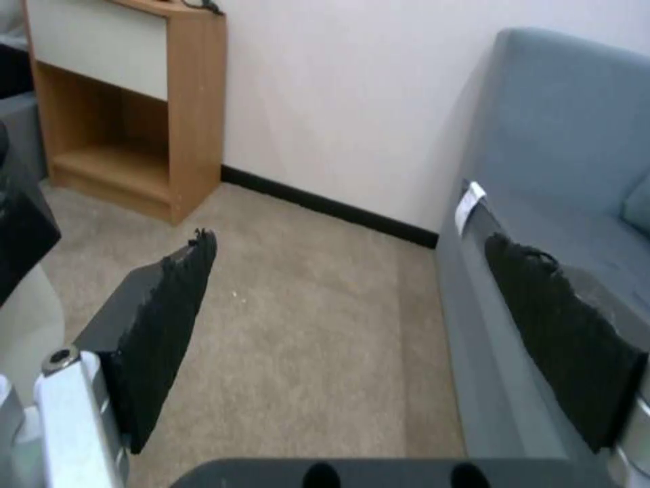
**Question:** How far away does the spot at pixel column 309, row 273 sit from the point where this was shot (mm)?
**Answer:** ~963 mm

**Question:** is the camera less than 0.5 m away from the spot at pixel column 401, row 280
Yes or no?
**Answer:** no

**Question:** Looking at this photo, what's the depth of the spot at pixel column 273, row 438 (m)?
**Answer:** ~0.585 m

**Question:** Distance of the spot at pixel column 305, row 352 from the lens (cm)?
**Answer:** ~74.3 cm

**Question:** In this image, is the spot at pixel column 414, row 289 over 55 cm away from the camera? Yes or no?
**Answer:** yes

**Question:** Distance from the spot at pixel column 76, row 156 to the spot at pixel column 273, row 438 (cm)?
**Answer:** ~93.0 cm

